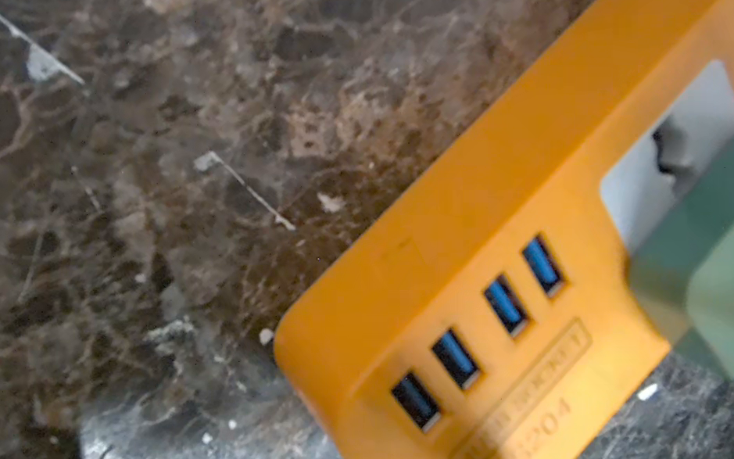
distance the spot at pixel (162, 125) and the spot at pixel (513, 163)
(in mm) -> 65 mm
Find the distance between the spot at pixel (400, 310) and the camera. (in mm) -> 91 mm
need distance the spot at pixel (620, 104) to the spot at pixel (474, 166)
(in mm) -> 26 mm
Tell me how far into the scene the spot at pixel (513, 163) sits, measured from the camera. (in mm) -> 102 mm
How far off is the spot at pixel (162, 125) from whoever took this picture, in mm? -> 90 mm
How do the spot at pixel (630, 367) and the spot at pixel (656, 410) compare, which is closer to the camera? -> the spot at pixel (630, 367)
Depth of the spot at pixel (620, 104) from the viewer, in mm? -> 98 mm
